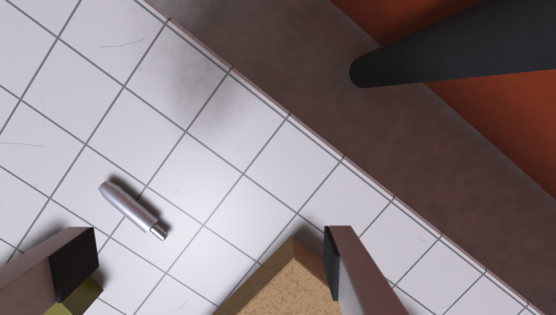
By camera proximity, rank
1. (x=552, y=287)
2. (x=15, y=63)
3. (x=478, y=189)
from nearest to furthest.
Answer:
(x=15, y=63)
(x=478, y=189)
(x=552, y=287)

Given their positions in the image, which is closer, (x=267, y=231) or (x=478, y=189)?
(x=267, y=231)

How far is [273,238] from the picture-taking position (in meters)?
0.186

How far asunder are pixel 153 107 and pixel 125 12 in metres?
0.052

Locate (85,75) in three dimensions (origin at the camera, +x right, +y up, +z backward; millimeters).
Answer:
(-108, 46, -164)

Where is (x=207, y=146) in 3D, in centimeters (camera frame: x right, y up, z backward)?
(-4.2, 0.7, -17.3)

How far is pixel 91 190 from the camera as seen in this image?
0.177 m

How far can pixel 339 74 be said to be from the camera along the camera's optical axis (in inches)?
32.71

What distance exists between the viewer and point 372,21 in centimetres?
72.7

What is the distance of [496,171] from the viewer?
89.9 cm

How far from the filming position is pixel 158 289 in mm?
192

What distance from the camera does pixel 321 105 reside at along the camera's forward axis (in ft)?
2.780

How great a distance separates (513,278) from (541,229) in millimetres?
187

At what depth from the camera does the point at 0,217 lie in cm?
18.0

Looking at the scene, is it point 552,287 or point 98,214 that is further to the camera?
point 552,287

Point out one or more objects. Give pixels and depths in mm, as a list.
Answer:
- plug (131, 209): 170 mm

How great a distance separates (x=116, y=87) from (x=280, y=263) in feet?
0.450

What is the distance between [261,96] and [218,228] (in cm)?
8.6
